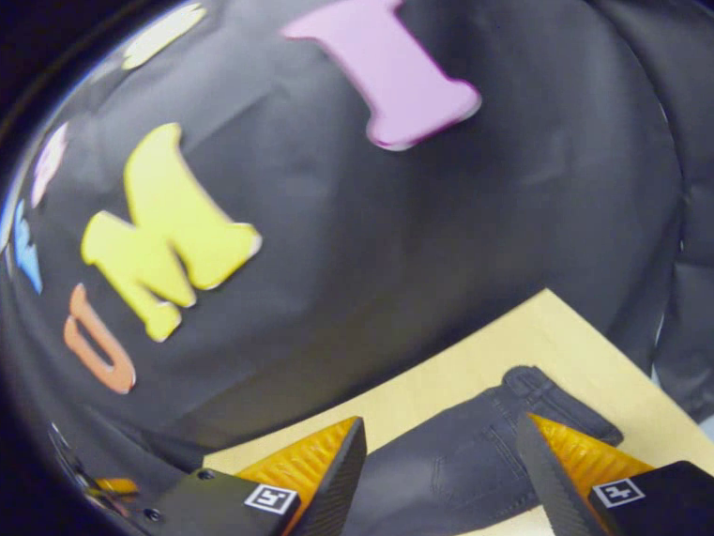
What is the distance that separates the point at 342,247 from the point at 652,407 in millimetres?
500

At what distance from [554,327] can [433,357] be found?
0.758ft

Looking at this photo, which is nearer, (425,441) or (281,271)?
(425,441)

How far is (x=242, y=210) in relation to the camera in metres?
0.439

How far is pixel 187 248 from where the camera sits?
0.465m

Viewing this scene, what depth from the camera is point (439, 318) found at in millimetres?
511

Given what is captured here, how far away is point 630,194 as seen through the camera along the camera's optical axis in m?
0.383

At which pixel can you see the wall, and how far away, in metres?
[417, 263], 0.464 metres

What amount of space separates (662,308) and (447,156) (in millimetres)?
767

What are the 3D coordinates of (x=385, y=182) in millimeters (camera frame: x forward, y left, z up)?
(412, -35, 138)

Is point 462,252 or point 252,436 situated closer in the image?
point 462,252

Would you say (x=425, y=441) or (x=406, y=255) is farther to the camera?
(x=406, y=255)

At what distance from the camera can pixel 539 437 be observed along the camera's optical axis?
0.089 metres

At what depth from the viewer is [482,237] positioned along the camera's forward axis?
44.8cm

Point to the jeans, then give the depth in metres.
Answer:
[455,479], 0.277 metres

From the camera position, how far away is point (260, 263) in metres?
0.474

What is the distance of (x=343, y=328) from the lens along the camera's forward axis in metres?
0.507

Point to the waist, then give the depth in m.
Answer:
(535,390), 0.304 m

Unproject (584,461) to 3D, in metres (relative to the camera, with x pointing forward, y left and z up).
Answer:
(0.062, -0.076, -0.079)

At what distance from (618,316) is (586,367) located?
37.6 cm
